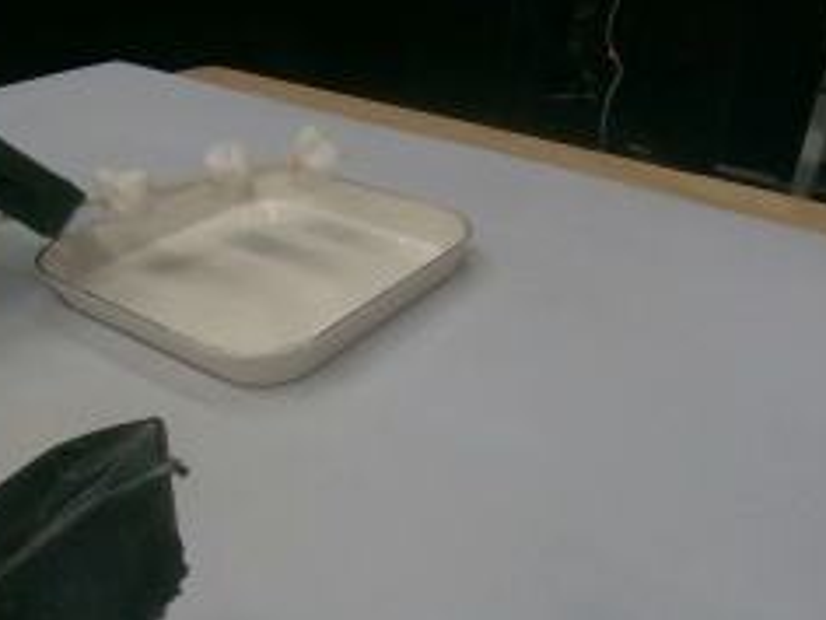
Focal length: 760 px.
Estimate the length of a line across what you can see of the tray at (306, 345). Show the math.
Physical span ~ 16.9 cm
Edges: (84, 313), (465, 222)
Span in pixels = sqrt((465 - 84)**2 + (313 - 222)**2) = 392 px
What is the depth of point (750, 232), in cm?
39.7
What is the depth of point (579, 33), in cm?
178.4
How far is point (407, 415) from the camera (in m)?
0.269
